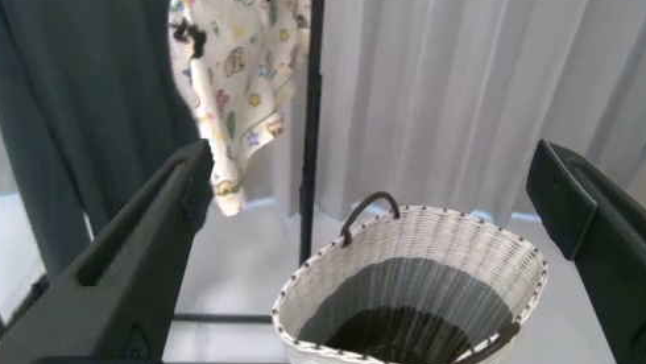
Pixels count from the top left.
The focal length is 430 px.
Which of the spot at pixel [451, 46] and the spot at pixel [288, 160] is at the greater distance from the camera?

spot at pixel [288, 160]

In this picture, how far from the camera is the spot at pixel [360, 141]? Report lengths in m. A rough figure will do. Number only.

1.4

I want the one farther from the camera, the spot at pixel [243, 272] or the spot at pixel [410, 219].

spot at pixel [243, 272]

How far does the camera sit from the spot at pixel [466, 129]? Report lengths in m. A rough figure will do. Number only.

1.4

